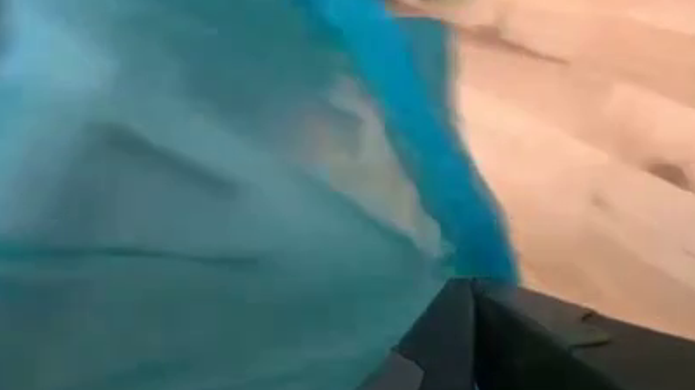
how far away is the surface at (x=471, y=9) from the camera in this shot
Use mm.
509 millimetres
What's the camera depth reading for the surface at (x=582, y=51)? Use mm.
387 millimetres
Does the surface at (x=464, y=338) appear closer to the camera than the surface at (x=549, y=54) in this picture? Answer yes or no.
yes
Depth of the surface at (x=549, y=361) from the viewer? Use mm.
65 millimetres
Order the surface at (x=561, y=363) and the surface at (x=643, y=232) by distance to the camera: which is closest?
the surface at (x=561, y=363)
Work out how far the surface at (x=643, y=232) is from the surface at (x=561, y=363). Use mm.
278 millimetres
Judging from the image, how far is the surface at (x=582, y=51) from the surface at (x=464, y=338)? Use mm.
368 millimetres
